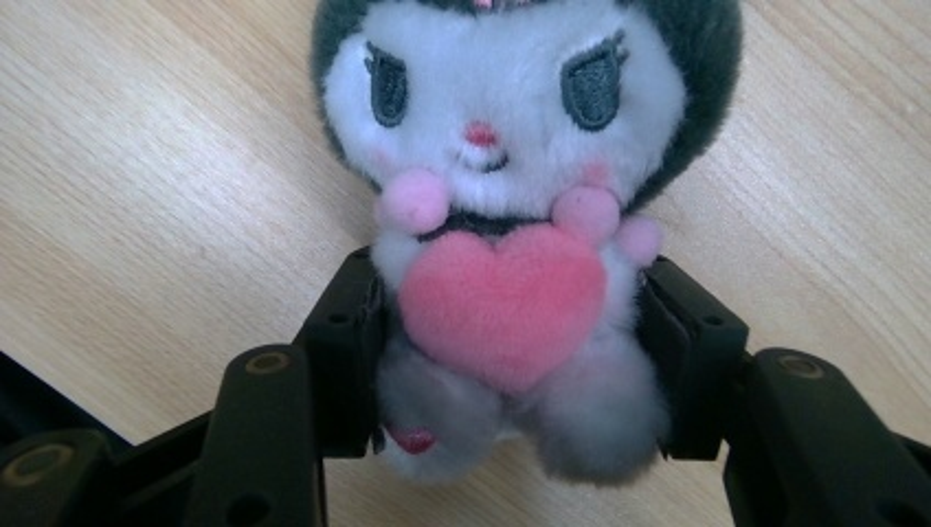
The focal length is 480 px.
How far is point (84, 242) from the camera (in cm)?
11.9
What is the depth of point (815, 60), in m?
0.12
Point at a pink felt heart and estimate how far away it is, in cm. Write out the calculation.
Position in the image: (499, 253)
Opposite edges: (419, 254), (588, 333)
Size in the image = sqrt((588 - 419)^2 + (333 - 254)^2) = 187 px
True size: about 2.4 cm
Distance = focal length * true size / size in the image = 480 * 2.4 / 187 = 6.2 cm
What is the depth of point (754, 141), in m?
0.12
